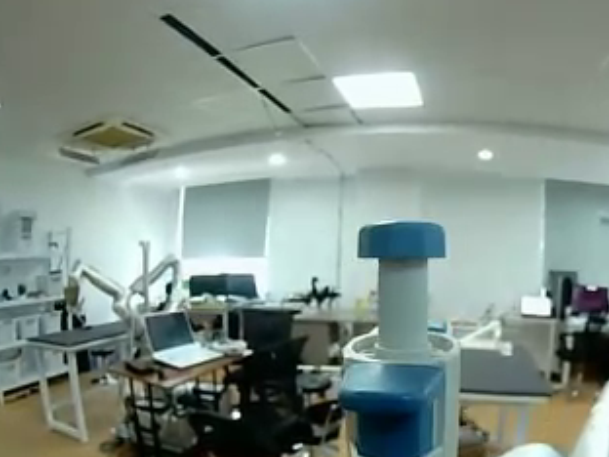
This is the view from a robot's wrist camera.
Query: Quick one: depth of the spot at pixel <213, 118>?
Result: Around 3.826 metres.
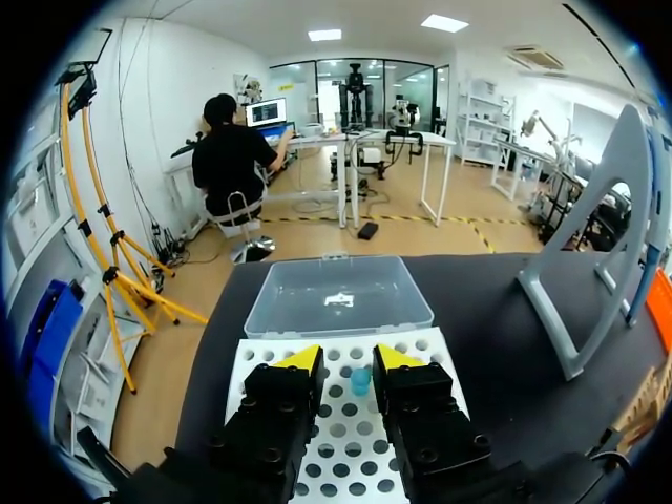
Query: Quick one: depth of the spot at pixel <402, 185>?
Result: Around 2.542 metres.
